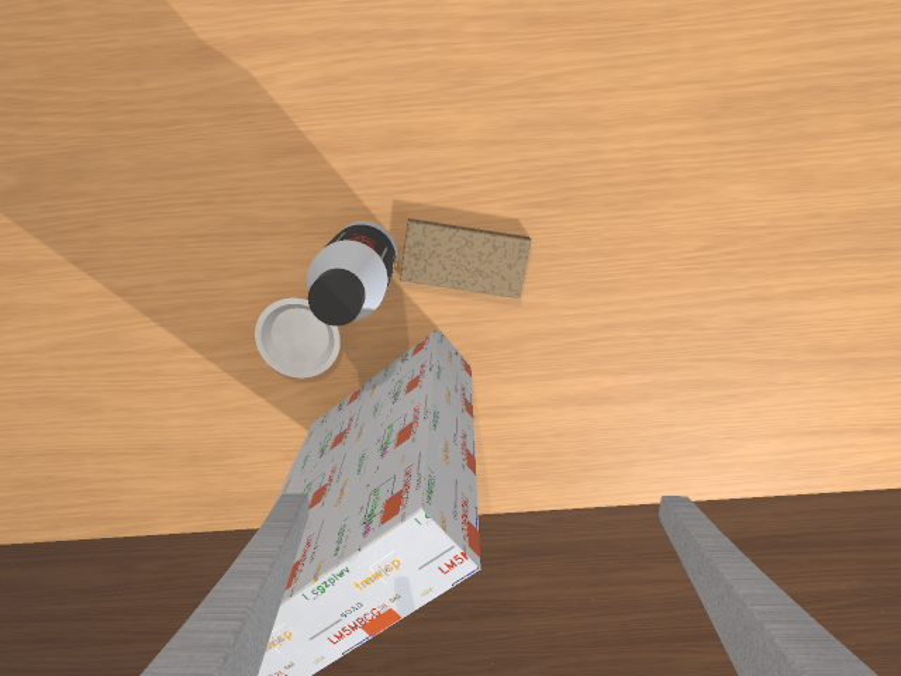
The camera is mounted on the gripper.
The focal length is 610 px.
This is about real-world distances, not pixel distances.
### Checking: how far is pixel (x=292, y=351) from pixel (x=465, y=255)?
around 155 millimetres

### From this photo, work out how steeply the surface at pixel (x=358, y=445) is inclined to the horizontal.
around 90 deg

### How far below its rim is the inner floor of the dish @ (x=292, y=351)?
around 7 millimetres

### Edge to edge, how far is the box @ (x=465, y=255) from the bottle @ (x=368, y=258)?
around 4 millimetres

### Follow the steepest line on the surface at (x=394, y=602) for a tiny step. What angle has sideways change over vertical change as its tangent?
around 90 deg

